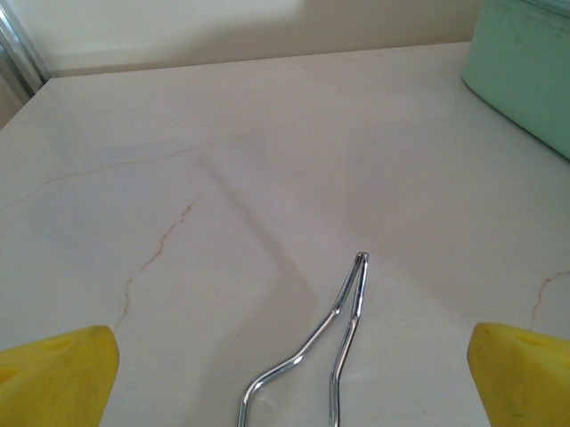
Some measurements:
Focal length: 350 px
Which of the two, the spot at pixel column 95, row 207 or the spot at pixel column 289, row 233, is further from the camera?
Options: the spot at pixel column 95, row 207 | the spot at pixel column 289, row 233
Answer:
the spot at pixel column 95, row 207
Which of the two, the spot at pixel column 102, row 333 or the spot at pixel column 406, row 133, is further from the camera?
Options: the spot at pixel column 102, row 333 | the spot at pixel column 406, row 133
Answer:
the spot at pixel column 406, row 133
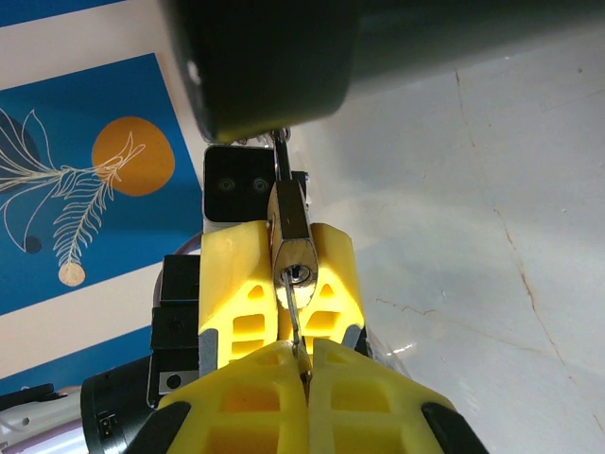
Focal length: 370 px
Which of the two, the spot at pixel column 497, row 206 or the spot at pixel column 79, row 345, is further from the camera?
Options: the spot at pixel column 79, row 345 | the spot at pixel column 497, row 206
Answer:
the spot at pixel column 79, row 345
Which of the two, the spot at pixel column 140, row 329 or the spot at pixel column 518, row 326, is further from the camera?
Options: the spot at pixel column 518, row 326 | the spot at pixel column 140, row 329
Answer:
the spot at pixel column 140, row 329
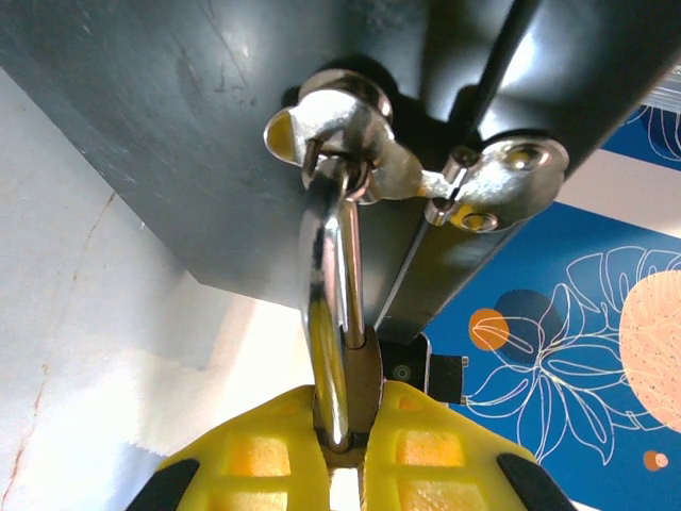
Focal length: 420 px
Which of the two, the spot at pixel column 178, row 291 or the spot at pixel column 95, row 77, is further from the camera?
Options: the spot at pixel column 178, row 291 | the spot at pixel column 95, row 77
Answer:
the spot at pixel column 178, row 291
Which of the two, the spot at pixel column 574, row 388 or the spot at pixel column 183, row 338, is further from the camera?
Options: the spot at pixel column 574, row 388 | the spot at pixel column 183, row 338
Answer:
the spot at pixel column 574, row 388
